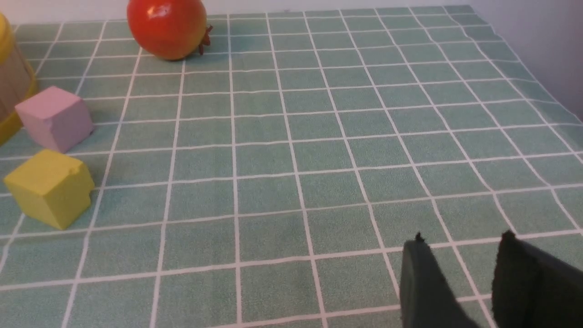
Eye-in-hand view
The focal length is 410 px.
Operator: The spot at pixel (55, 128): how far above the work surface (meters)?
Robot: 0.02
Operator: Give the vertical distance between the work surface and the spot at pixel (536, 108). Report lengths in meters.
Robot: 0.00
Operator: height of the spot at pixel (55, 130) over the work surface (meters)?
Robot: 0.02
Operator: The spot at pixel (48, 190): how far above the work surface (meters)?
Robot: 0.03
